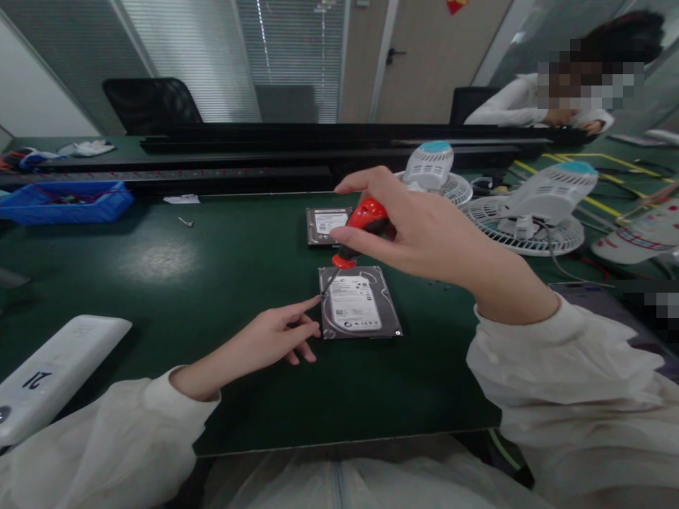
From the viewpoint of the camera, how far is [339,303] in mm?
307

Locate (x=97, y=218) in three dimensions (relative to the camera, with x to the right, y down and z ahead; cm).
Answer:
(-49.1, -9.7, 42.2)

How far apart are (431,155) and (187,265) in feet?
1.721

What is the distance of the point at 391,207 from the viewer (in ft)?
0.513

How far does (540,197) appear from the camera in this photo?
37.9 cm

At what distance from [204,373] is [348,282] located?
22.3 centimetres

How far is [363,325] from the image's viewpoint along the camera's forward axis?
0.285m

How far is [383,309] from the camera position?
0.306 m

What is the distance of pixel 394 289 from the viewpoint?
338 mm

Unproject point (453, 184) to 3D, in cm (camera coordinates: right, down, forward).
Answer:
(25.1, -20.7, 53.0)

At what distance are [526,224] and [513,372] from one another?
0.310 metres

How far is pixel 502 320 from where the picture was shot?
0.608ft

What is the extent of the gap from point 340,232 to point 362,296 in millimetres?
188

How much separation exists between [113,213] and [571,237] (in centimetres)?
89.1

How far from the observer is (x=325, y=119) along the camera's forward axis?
2.443 metres

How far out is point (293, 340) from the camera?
0.231 meters

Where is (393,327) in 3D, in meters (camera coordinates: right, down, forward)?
(0.069, 0.126, 0.287)

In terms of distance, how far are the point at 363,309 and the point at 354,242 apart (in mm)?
178
